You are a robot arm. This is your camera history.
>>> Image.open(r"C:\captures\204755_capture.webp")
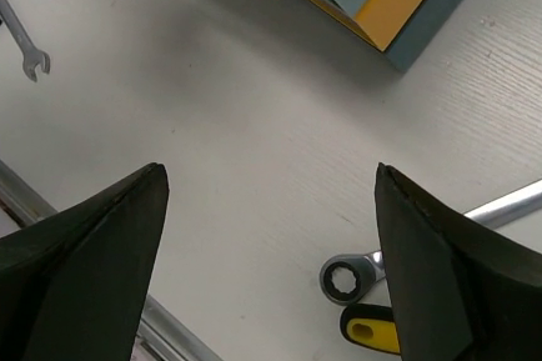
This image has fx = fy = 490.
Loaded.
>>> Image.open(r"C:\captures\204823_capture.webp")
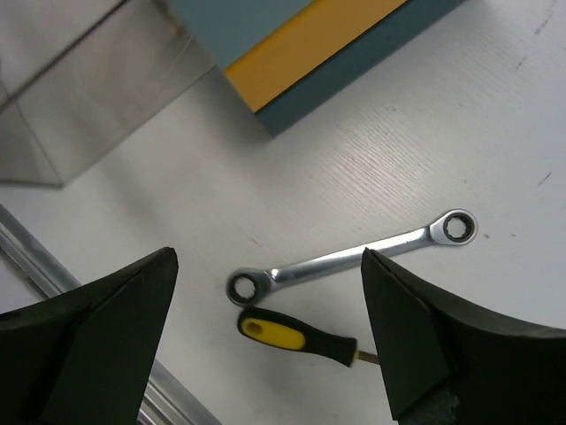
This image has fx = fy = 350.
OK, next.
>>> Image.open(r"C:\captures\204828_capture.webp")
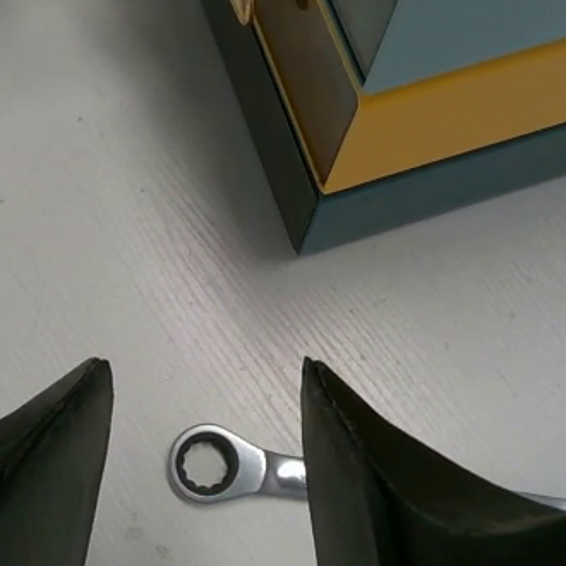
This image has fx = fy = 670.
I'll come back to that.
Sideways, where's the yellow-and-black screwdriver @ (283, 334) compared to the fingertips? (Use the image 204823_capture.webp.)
Right by 6mm.
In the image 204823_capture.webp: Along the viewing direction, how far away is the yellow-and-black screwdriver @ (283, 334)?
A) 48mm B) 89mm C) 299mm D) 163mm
C)
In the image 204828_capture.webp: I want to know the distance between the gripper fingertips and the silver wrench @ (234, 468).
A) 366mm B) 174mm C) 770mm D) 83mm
B)
